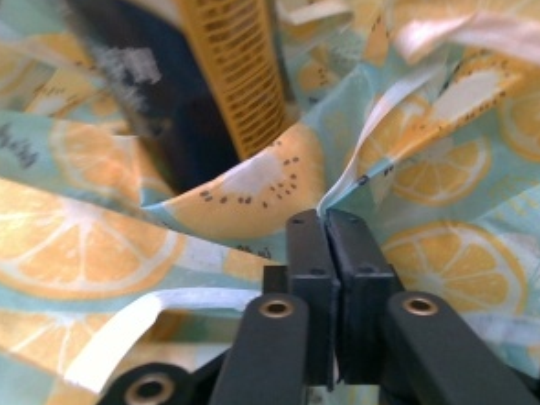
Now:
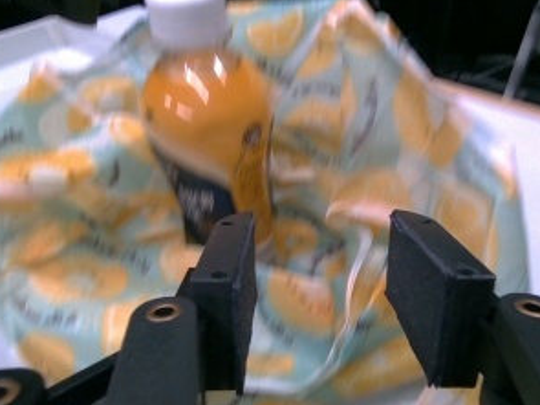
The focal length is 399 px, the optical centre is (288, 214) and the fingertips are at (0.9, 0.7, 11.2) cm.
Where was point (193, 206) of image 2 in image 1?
[120, 77]
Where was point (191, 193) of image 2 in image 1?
[116, 56]
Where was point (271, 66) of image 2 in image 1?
out of view
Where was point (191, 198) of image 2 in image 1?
[117, 66]
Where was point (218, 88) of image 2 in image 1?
out of view
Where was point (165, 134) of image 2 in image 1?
out of view
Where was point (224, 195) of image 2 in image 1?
[173, 39]
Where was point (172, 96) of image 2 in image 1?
out of view
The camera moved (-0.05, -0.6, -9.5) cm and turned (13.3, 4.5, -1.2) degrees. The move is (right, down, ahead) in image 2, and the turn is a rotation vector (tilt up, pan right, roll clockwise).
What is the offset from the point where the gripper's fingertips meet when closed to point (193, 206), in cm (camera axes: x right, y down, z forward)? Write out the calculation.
Match in image 1: (120, 77)
Lens distortion: small
With the camera's turn undone = (120, 77) rotated by (-13.3, -4.5, 1.2) degrees = (94, 168)
Parallax in x = 94 - 193 = -99 px
Pixels from centre = 94 - 288 = -194 px
Depth = (focal length · move right - pixels from centre · move ahead) / parallax = (399 · (-0.05) - (-194) · (-9.5)) / (-99) = (-19.95 - 1843) / (-99) = -1862.95 / (-99) = 18.8 cm
Right of the camera = (x - centre x) · depth / focal length = (193 - 288) · 18.8 / 399 = -4.5 cm
Down from the camera = (y - centre y) · depth / focal length = (206 - 214) · 18.8 / 399 = -0.4 cm
From the fingertips = (right, down, depth) - fingertips = (-4.5, -0.4, 18.8) - (0.9, 0.7, 11.2) = (-5.4, -1.1, 7.6) cm
Is that point where the fingertips would close? no
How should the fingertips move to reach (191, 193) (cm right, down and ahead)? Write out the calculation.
Match in image 1: (116, 56)
Lens distortion: small
With the camera's turn undone = (116, 56) rotated by (-13.3, -4.5, 1.2) degrees = (92, 148)
Parallax in x = 92 - 191 = -99 px
Pixels from centre = 92 - 288 = -196 px
Depth = (focal length · move right - pixels from centre · move ahead) / parallax = (399 · (-0.05) - (-196) · (-9.5)) / (-99) = (-19.95 - 1862) / (-99) = -1881.95 / (-99) = 19.0 cm
Right of the camera = (x - centre x) · depth / focal length = (191 - 288) · 19.0 / 399 = -4.6 cm
Down from the camera = (y - centre y) · depth / focal length = (193 - 214) · 19.0 / 399 = -1.0 cm
From the fingertips = (right, down, depth) - fingertips = (-4.6, -1.0, 19.0) - (0.9, 0.7, 11.2) = (-5.5, -1.7, 7.8) cm
Is that point where the fingertips would close? no
